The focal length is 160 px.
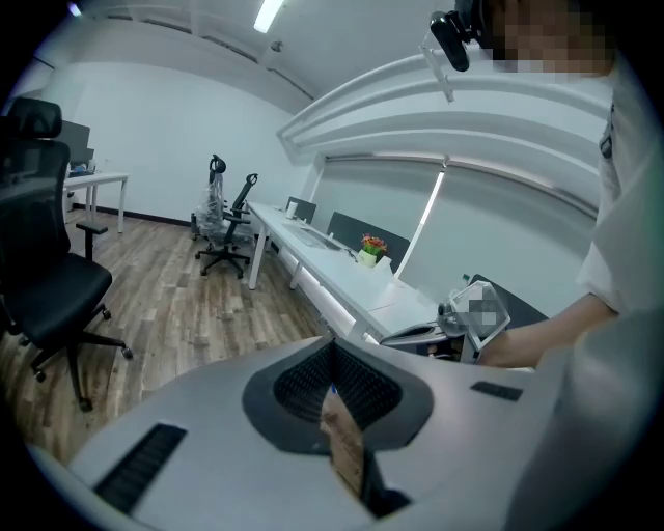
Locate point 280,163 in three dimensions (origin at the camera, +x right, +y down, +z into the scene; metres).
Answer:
(-0.947, -1.835, 2.552)

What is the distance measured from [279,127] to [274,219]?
2.31 meters

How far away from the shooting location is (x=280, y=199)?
2837 millimetres

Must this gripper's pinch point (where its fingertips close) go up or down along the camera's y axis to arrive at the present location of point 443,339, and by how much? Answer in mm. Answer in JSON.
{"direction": "down", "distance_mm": 55}

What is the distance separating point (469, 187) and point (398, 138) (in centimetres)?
75.3

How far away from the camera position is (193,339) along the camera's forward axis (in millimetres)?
737

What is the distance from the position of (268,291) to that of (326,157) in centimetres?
214.9

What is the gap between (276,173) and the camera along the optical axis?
2.59 m

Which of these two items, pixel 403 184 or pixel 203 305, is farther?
pixel 403 184

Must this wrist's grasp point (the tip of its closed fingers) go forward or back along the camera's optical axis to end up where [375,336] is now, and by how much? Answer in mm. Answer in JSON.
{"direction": "forward", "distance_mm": 331}

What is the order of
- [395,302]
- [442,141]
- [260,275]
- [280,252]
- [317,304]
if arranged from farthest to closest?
1. [280,252]
2. [260,275]
3. [317,304]
4. [442,141]
5. [395,302]

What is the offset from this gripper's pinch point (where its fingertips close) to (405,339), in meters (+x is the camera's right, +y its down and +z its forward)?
(0.106, 0.067, 0.107)

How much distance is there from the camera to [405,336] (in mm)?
239

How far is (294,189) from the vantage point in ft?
8.18

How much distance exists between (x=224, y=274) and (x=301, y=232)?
1.09 metres

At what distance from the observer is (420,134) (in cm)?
95.8

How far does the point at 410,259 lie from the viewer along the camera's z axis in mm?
1191

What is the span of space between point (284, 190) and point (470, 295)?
319.0 centimetres

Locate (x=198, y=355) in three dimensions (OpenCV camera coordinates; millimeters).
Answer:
(-778, 545, 673)

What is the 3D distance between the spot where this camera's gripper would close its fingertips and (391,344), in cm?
15.1

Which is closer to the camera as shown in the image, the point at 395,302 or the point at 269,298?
the point at 395,302

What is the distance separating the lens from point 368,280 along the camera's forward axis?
0.71 m

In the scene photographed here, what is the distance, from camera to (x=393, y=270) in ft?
3.17

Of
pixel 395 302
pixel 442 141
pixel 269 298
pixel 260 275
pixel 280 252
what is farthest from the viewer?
pixel 280 252

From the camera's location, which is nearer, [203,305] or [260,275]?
[203,305]

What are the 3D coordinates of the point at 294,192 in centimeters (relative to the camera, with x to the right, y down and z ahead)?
(-63.4, -117.8, 247.5)

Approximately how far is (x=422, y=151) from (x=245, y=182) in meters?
2.63
